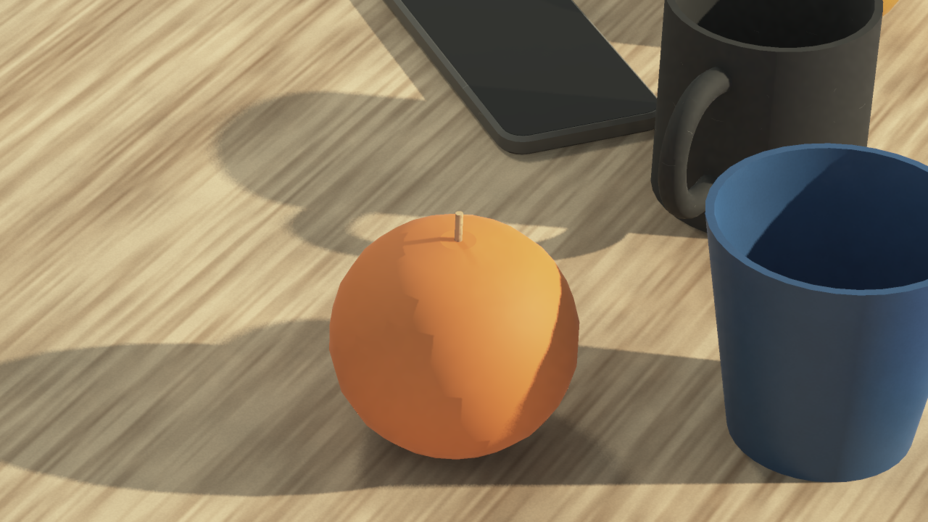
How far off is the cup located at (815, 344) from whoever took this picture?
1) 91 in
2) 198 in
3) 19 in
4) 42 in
4
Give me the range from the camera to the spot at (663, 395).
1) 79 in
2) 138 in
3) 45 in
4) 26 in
3
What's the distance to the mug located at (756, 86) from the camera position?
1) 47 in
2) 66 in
1
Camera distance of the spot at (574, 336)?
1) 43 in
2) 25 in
1
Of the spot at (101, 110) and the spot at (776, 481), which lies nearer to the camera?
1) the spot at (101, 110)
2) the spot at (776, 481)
2
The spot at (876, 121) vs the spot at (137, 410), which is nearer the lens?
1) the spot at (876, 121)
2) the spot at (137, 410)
2
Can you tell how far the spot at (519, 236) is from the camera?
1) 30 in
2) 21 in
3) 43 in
3
